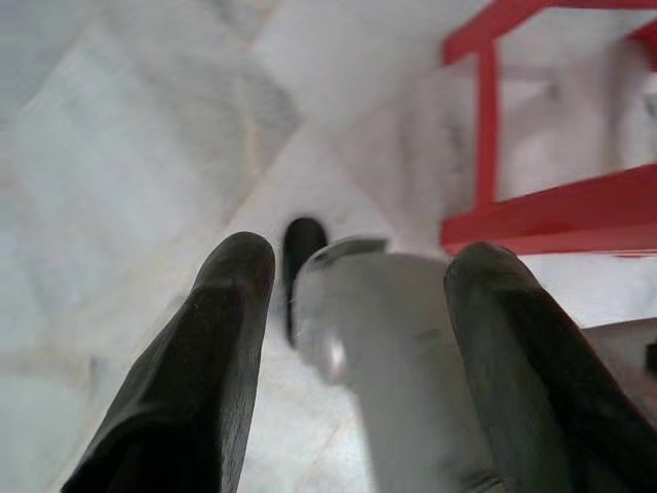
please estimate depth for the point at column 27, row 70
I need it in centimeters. around 57.9 centimeters
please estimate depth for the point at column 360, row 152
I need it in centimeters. around 61.9 centimeters
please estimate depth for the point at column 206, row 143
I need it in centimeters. around 60.5 centimeters
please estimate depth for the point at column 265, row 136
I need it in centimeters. around 60.9 centimeters
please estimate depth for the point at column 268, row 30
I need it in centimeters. around 59.9 centimeters
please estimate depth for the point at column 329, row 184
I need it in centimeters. around 62.0 centimeters
